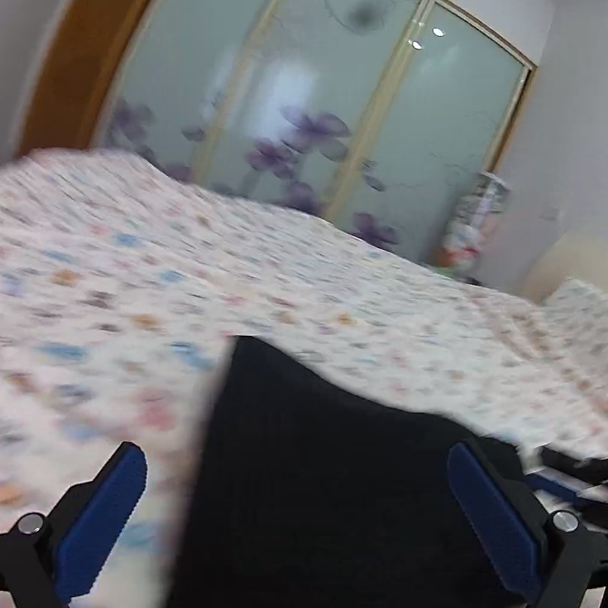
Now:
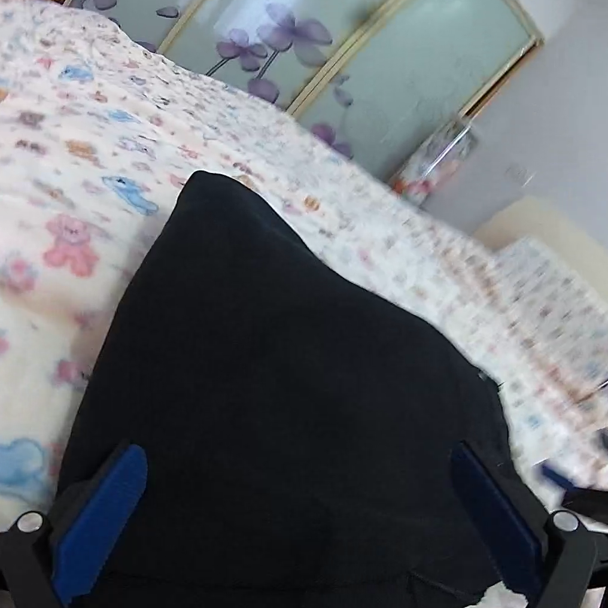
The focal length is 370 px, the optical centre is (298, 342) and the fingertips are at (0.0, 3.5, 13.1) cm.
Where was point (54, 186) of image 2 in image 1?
[131, 361]
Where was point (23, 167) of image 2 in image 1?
[105, 348]
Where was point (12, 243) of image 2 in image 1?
[115, 411]
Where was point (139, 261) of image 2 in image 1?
[202, 411]
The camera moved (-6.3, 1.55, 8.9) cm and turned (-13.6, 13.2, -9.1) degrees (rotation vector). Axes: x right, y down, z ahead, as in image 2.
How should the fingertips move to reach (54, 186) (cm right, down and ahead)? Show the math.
Match in image 1: (131, 361)
Lens distortion: too large to triangulate
Depth by eye ≈ 17.7 cm
Right of the camera ≈ -15.2 cm
Down from the camera ≈ -9.7 cm
Offset = (right, down, depth) - fingertips = (-15.2, -9.7, 17.7) - (0.0, 3.5, 13.1) = (-15.2, -13.2, 4.6) cm
Between the fingers? no
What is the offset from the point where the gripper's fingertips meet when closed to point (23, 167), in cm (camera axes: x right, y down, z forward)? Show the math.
Match in image 1: (105, 348)
Lens distortion: too large to triangulate
Depth by eye ≈ 16.8 cm
Right of the camera ≈ -17.8 cm
Down from the camera ≈ -11.3 cm
Offset = (right, down, depth) - fingertips = (-17.8, -11.3, 16.8) - (0.0, 3.5, 13.1) = (-17.8, -14.8, 3.7) cm
Between the fingers? no
